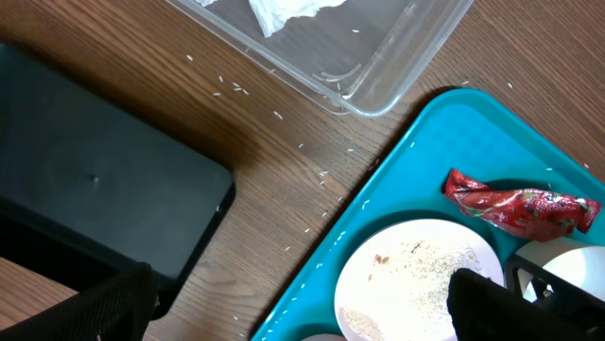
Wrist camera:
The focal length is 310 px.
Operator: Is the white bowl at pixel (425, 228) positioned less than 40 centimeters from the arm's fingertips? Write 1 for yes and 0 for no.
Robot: 1
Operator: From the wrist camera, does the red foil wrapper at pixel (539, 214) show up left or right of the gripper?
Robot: right
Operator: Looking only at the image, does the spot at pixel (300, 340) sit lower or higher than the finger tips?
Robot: lower
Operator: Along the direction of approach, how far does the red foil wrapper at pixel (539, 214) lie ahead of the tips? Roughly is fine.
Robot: 18 centimeters
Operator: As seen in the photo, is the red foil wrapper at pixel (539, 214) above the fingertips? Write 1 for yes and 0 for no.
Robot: 1
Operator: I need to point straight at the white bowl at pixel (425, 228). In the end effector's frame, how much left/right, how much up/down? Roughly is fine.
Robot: right: 13 centimeters, down: 12 centimeters
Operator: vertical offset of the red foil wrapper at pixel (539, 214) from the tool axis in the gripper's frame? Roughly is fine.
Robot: down: 10 centimeters
